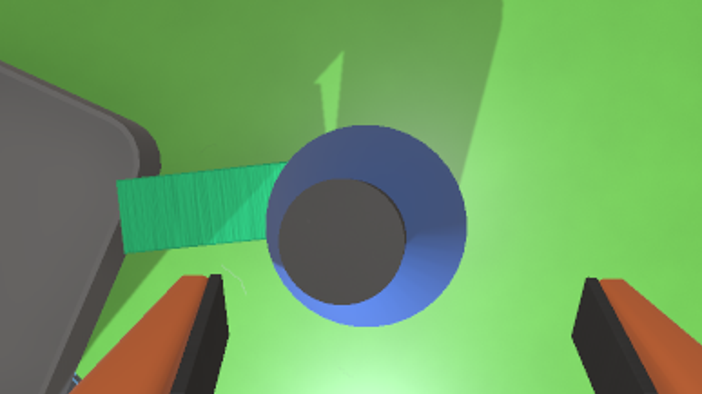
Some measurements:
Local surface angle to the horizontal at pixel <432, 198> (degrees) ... 62°
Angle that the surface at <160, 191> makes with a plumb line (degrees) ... 90°
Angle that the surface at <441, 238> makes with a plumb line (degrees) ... 28°
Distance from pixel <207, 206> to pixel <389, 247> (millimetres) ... 161 mm
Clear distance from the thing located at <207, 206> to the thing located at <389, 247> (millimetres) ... 5 mm
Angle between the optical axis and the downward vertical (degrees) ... 7°
